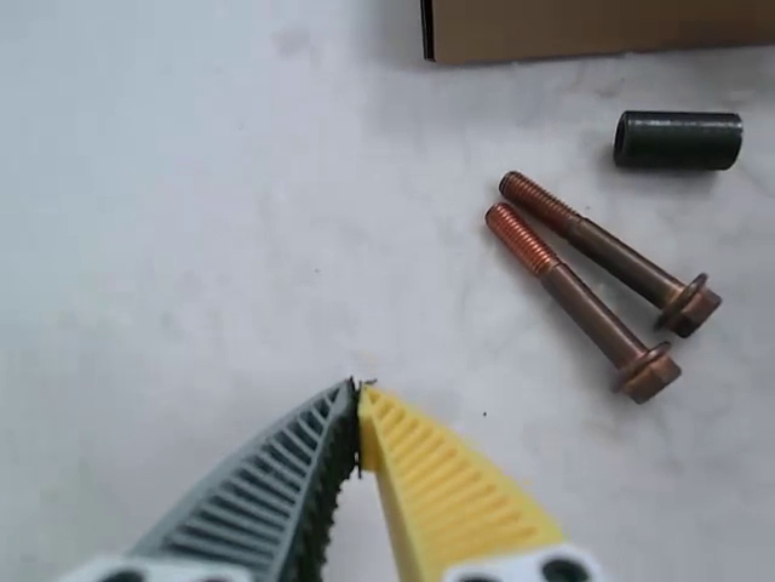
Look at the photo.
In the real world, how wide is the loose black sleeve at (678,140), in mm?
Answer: 18 millimetres
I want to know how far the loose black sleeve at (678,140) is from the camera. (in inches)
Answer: 6.9 inches
